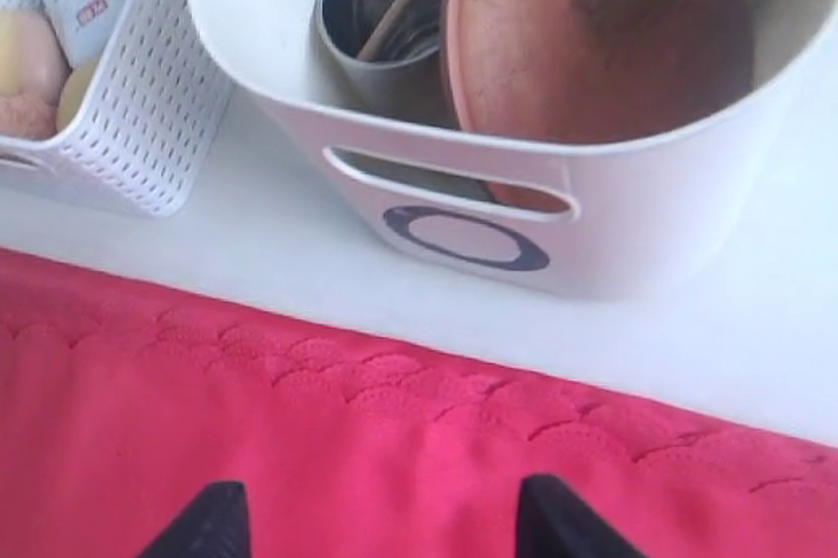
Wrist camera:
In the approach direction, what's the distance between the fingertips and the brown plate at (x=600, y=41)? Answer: 19.1cm
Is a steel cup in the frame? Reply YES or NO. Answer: YES
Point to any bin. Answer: (x=635, y=236)
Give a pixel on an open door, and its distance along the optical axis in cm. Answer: can't see any open door
